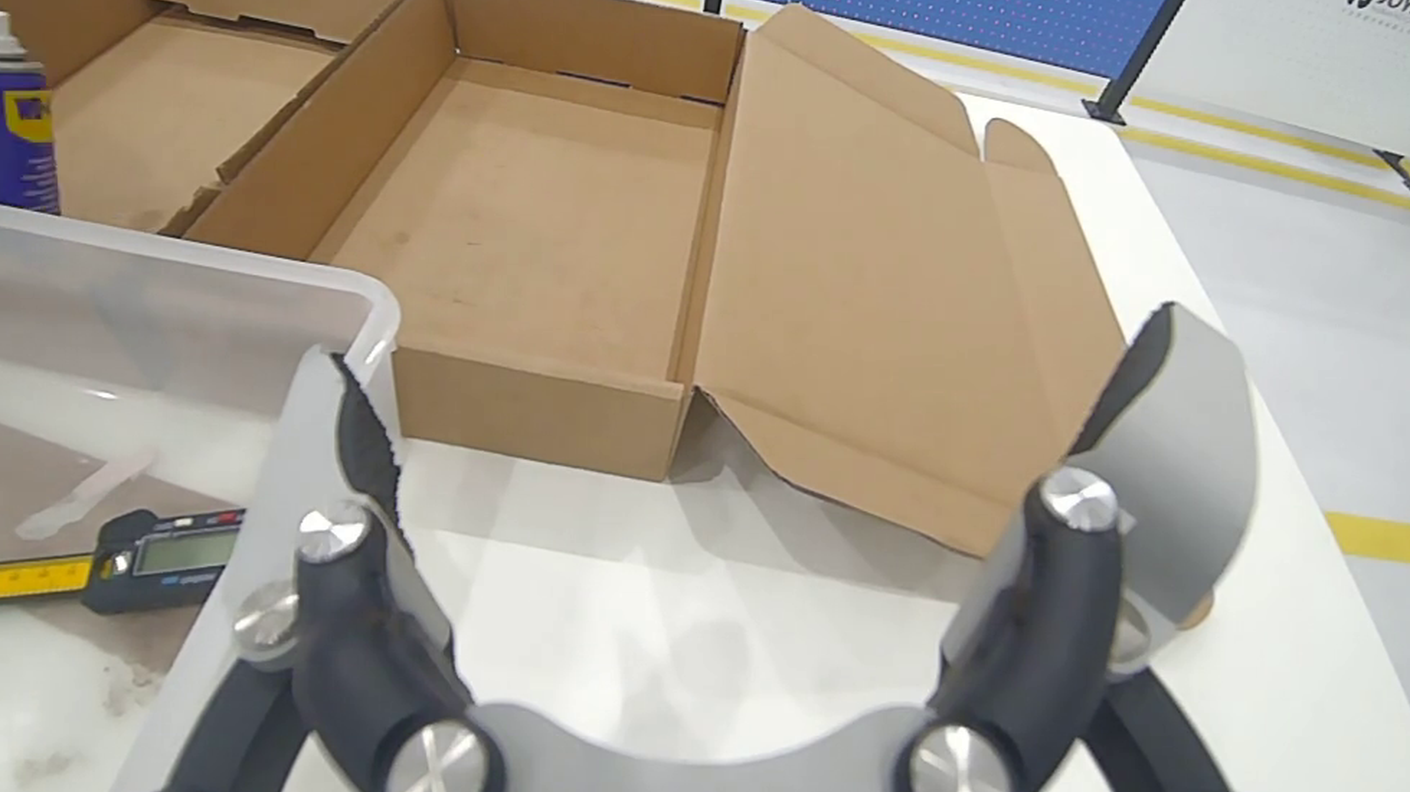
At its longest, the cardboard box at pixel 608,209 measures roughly 47.6 cm.
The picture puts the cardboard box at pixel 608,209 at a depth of 41.8 cm.
